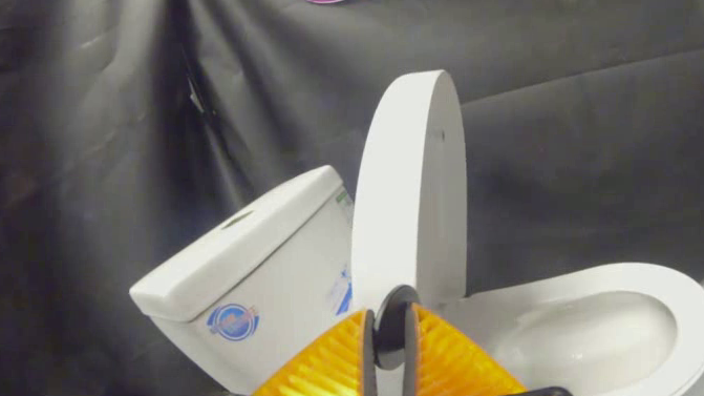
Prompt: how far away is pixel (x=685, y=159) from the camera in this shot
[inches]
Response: 18.2 inches

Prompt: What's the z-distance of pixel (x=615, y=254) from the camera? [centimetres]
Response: 61.8 centimetres

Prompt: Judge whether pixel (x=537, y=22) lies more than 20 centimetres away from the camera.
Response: yes

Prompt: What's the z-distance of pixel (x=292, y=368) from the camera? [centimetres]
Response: 10.1 centimetres

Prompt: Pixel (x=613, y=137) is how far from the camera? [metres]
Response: 0.523 metres

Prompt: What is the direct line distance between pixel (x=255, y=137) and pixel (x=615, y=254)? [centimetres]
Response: 89.4 centimetres

